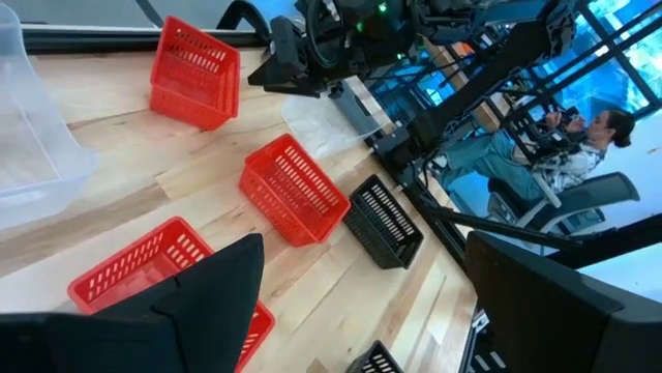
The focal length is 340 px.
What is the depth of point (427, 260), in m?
0.710
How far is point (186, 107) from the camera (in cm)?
44.6
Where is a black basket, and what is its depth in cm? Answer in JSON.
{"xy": [375, 357], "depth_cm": 43.6}
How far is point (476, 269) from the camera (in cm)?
9.9
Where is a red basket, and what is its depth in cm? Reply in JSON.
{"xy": [197, 65], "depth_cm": 54.6}
